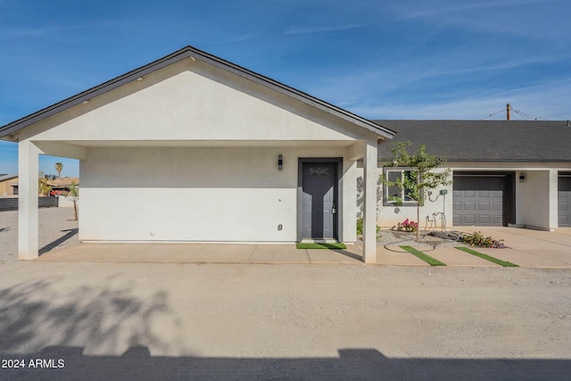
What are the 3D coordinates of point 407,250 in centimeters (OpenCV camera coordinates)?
(332, 163, 804)

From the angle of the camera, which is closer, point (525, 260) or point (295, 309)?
point (295, 309)

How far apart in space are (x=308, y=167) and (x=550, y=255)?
21.7 feet

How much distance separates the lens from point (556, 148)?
1239 centimetres

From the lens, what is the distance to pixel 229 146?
27.4ft

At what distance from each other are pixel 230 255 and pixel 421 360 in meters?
5.11

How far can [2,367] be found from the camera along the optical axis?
2869 millimetres

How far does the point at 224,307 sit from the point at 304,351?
1.58m

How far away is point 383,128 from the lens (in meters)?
6.45

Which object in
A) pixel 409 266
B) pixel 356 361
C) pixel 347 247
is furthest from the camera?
pixel 347 247

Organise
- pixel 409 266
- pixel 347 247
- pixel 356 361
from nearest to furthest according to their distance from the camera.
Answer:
pixel 356 361, pixel 409 266, pixel 347 247

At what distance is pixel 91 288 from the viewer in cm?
503

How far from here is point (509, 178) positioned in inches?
496

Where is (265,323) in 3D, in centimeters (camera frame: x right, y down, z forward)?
(-26, 172, 382)

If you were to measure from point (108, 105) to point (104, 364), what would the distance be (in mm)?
5638

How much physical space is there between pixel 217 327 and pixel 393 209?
31.7 feet

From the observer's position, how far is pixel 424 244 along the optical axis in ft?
28.6

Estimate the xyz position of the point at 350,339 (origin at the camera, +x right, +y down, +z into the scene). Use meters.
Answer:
(0.76, 1.74, 3.44)

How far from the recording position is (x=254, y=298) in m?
4.66

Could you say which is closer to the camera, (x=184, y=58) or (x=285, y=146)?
(x=184, y=58)

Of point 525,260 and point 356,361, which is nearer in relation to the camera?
point 356,361

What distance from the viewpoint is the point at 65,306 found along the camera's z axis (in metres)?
4.29

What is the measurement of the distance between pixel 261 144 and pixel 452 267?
5.25 m
